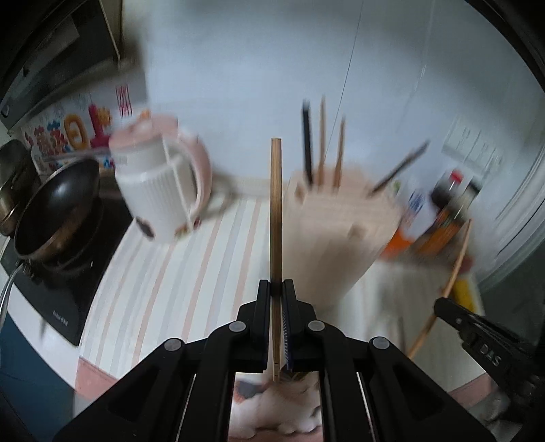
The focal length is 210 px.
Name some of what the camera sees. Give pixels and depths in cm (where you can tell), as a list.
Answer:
- wooden chopstick [276,218]: 13.1 cm
- dark pan [54,210]
- pale ribbed utensil holder [340,231]: 20.2 cm

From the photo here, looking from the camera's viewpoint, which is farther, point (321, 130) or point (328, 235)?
point (321, 130)

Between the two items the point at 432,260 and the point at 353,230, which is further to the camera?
the point at 432,260

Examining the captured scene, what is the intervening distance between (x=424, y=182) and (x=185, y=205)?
55.2 cm

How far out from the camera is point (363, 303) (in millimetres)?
361

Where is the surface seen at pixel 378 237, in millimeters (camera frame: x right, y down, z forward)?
(111, 6, 205)

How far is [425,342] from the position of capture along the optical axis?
305 mm

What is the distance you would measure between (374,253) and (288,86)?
0.307 meters

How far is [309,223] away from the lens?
20.7 cm

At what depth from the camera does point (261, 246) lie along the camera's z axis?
1.394 feet

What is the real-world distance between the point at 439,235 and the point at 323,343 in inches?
17.93

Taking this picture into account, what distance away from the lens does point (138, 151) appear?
0.796ft

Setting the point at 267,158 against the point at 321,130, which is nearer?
the point at 321,130

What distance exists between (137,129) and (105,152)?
30.9 cm

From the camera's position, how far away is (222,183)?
0.487 meters

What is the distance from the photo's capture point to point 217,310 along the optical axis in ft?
1.089

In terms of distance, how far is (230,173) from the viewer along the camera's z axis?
474 mm

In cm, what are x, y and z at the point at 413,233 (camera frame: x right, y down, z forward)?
(26.1, 0.3, 33.0)
